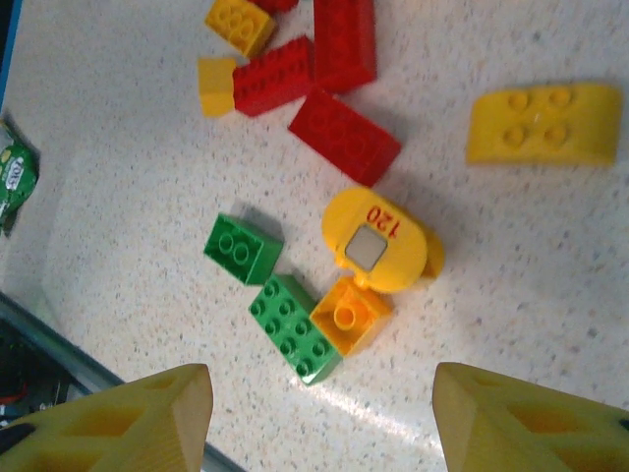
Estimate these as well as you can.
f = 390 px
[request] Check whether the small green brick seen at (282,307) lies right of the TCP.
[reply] no
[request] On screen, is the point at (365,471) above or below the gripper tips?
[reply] below
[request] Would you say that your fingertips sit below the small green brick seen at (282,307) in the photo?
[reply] yes
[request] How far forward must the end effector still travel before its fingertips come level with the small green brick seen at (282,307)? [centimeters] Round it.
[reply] 12
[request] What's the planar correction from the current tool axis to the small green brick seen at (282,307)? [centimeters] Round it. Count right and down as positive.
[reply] [-2, 7]
